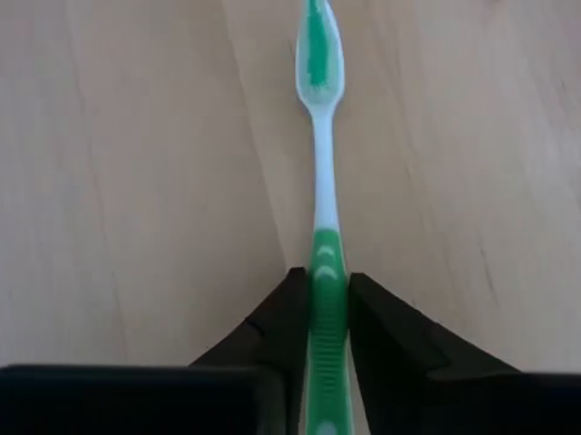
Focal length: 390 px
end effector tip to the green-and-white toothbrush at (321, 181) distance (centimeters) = 3
